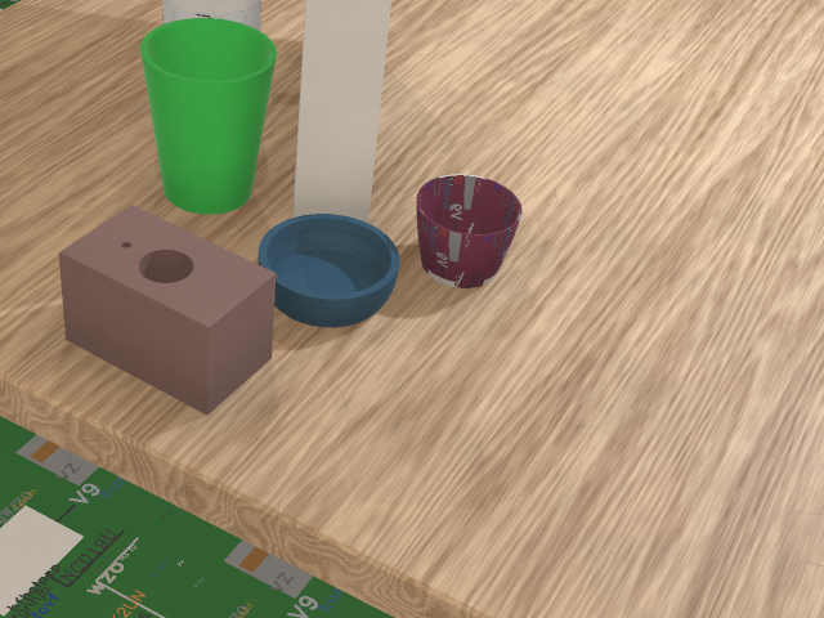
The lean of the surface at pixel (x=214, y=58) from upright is 7°.
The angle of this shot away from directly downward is 51°.
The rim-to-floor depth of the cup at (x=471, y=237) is 1.5 in.
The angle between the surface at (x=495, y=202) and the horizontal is 82°.
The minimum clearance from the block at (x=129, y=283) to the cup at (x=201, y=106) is 2.7 in.
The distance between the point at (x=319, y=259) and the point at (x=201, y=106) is 4.0 in.
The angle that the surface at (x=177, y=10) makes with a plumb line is 0°.
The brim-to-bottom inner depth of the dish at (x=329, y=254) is 0.7 in.
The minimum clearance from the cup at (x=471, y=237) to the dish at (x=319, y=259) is 0.6 in.
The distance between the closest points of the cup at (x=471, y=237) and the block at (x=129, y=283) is 4.1 in.
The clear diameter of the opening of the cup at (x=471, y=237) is 2.1 in.
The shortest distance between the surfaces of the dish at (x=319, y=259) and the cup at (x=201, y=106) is 1.8 in.
